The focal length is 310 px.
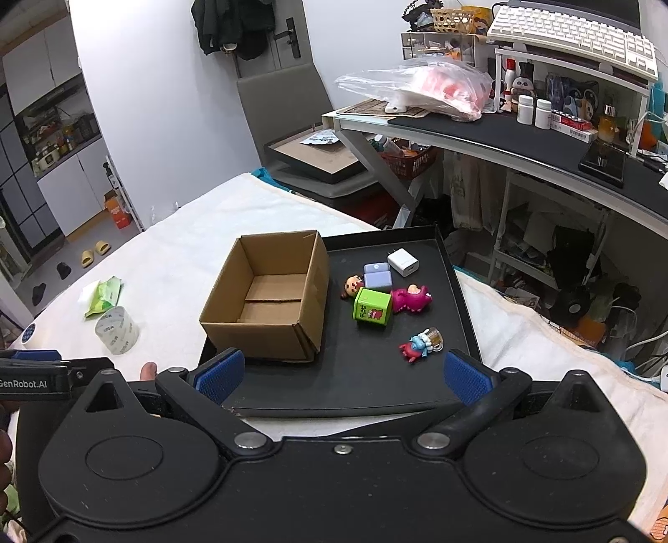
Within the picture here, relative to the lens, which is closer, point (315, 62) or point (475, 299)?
point (475, 299)

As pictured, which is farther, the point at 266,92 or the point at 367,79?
the point at 266,92

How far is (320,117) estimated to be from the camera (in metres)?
1.19

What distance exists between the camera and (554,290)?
2.497 feet

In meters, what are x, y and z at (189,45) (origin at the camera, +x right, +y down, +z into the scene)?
(-0.895, -1.326, 1.265)

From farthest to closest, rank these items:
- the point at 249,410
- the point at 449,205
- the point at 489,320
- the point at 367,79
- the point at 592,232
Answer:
the point at 449,205, the point at 592,232, the point at 367,79, the point at 489,320, the point at 249,410

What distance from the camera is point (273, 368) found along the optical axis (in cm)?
44.5

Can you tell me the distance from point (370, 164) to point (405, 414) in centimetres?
60.5

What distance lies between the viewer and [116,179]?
1.52m

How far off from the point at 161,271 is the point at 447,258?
649mm

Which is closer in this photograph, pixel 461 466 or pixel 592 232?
pixel 461 466

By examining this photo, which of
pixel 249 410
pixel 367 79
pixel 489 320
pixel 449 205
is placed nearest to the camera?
pixel 249 410

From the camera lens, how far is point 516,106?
21.04 inches

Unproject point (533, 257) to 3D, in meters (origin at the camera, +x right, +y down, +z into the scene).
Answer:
(0.539, -0.048, 0.769)

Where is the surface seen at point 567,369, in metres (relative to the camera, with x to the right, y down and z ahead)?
(0.322, 0.136, 0.349)

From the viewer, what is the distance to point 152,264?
0.71m

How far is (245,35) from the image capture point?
3.724 ft

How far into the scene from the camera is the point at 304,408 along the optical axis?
1.282 feet

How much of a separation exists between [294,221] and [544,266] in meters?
0.69

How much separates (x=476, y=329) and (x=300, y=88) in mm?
1134

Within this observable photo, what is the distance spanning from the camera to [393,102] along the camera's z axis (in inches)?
21.69

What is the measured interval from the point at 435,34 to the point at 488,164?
0.38 metres

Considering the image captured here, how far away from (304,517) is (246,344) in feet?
1.30
